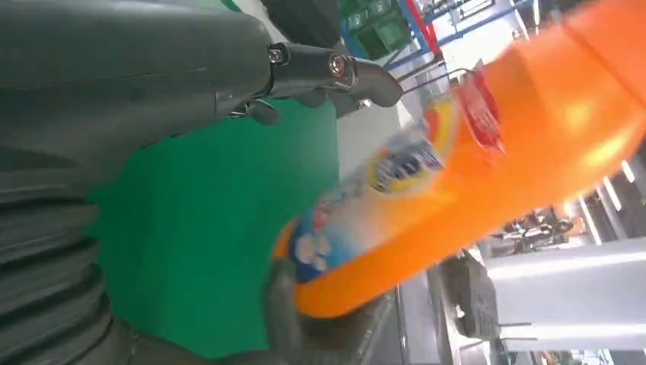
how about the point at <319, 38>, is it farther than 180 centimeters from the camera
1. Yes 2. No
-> 2
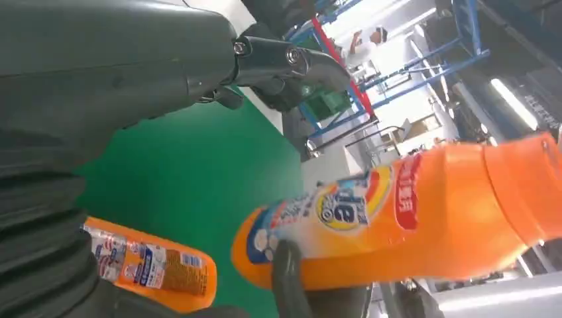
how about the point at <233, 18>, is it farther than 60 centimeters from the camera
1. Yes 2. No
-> 1
